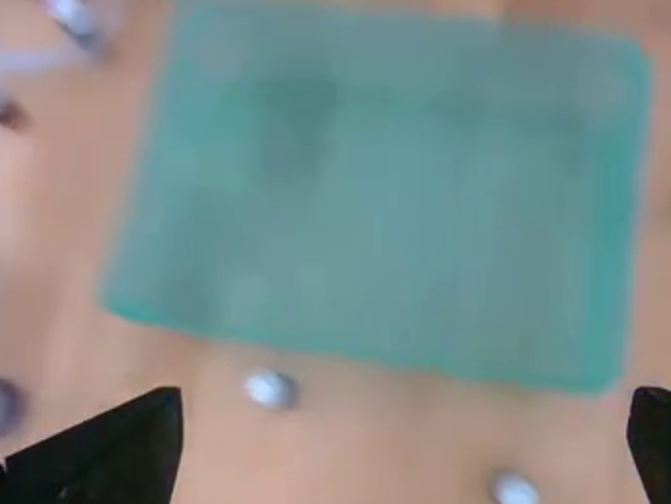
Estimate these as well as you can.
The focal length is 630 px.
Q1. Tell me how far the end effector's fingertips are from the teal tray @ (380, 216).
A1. 10.9 in

